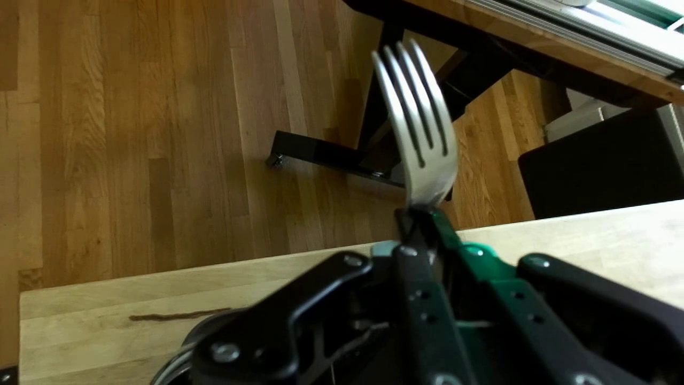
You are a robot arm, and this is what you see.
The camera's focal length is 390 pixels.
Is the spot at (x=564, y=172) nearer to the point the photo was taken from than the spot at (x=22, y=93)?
no
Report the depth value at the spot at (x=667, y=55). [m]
Around 0.54 metres.
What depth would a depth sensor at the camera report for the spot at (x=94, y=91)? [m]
Estimated at 1.23 metres.
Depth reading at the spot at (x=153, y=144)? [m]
It's about 1.24 metres away.
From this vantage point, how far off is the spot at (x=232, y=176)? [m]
1.28 metres.
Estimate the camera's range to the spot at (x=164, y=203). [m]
The camera is 1.21 metres from the spot at (x=164, y=203).
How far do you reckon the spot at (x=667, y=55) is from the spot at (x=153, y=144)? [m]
About 1.26 metres apart.
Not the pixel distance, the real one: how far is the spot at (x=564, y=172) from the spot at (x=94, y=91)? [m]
My estimate is 1.59 metres.
